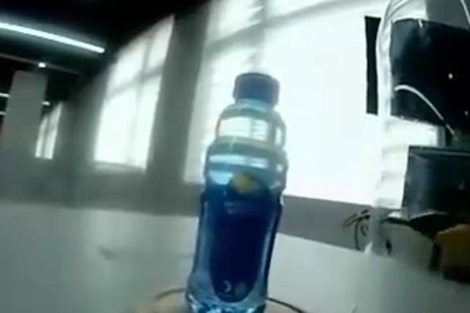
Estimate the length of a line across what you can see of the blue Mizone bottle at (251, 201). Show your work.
Physical span ≈ 6.2 cm
Opposite edges: (202, 195), (281, 206)
Span in the image = √((281 - 202)² + (206 - 195)²) = 80 px
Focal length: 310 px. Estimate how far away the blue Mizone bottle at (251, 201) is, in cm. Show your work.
Depth = focal length · physical span / span in the image = 310 · 6.2 / 80 = 24.0 cm
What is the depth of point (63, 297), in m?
0.277
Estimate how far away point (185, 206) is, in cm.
237.8
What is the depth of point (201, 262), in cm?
24.5
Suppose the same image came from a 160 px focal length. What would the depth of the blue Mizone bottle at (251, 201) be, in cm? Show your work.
Depth = focal length · physical span / span in the image = 160 · 6.2 / 80 = 12.4 cm
